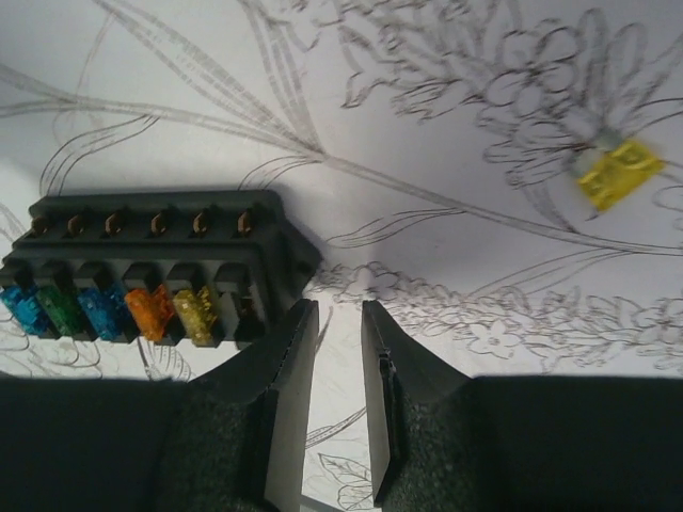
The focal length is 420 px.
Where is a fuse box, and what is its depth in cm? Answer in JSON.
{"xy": [205, 267], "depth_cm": 12.5}
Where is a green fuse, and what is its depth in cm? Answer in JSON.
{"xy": [60, 304], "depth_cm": 13.4}
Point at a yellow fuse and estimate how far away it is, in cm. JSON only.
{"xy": [195, 312], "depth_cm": 12.5}
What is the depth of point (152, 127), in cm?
13.1
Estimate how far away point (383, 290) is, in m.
0.155
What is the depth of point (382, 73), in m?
0.111
